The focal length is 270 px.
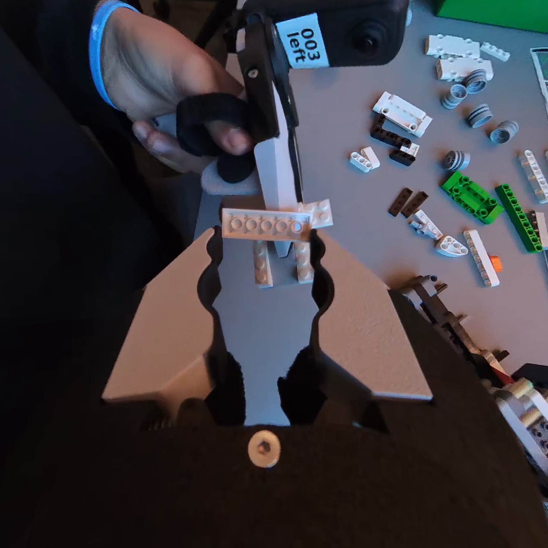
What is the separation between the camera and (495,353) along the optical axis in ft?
0.81

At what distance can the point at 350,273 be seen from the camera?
100 mm

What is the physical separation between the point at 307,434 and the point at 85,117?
27.0cm

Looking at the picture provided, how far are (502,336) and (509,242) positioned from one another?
9.0 cm

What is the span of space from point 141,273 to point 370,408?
0.761 ft

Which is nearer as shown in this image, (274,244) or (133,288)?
(274,244)

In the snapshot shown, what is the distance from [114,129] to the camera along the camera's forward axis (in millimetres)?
220

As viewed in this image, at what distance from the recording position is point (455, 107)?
0.941 ft

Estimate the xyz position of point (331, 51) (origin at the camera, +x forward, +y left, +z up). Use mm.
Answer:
(189, -41, 159)

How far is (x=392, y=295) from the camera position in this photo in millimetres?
92

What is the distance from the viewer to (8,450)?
16.8 centimetres

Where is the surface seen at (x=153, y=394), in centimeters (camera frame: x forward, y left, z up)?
(6.3, 2.7, -2.7)

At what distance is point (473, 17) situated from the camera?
30.2cm

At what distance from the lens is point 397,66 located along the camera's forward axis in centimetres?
29.2

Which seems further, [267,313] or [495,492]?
[267,313]

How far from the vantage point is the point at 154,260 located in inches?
10.24

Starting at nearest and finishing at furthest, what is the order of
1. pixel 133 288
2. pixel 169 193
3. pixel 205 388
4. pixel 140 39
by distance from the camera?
pixel 205 388 < pixel 140 39 < pixel 133 288 < pixel 169 193

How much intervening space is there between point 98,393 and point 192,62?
0.601ft

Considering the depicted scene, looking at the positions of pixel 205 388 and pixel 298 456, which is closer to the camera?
pixel 298 456

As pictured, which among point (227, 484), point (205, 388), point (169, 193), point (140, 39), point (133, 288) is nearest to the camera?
point (227, 484)

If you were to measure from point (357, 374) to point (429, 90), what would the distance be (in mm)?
346

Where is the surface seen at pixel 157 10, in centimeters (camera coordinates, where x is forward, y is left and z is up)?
(103.7, 46.9, 106.1)

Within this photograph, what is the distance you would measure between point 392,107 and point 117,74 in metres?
0.25
